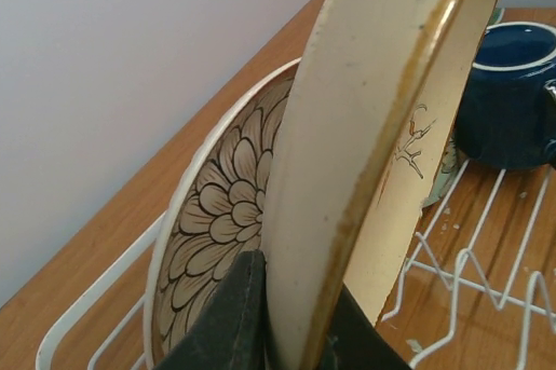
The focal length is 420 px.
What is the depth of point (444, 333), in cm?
27.5
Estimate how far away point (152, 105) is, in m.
0.553
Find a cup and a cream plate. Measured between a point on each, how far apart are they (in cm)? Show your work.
Cup: at (520, 121), depth ≈ 30.1 cm
Cream plate: at (401, 24), depth ≈ 5.8 cm
Difference in the image plane ≈ 16.0 cm
Depth difference = 30.1 - 5.8 = 24.3 cm
Total distance = sqrt(difference in the image plane^2 + depth difference^2) = sqrt(16.0^2 + 24.3^2) = 29.1 cm
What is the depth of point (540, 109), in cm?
29.1
